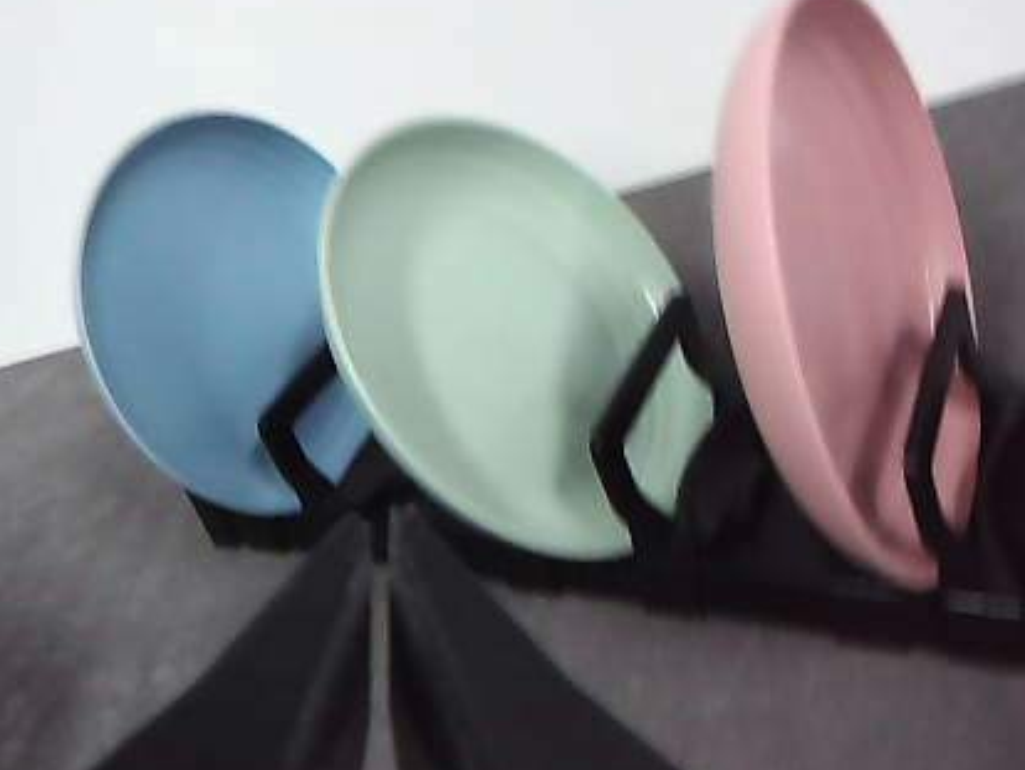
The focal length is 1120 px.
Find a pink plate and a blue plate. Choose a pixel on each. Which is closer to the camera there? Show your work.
Pink plate: pixel (835, 221), depth ≈ 41.5 cm
Blue plate: pixel (201, 229), depth ≈ 56.7 cm
Comparison: 41.5 < 56.7
Answer: pink plate
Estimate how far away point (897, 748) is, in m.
0.35
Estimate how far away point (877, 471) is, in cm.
39.1
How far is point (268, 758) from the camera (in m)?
0.08
